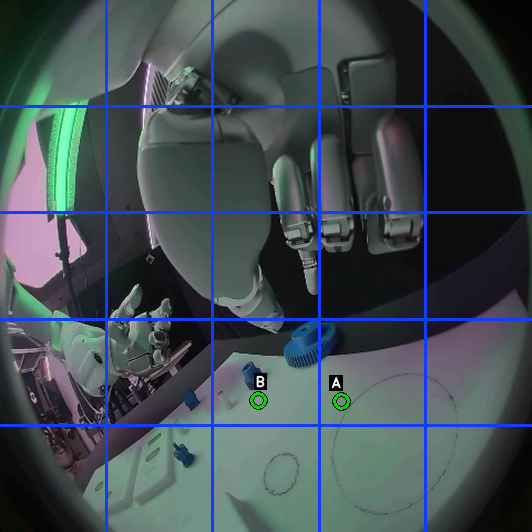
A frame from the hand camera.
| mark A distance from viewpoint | 7.5 cm |
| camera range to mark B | 12.6 cm |
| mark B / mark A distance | 8.5 cm |
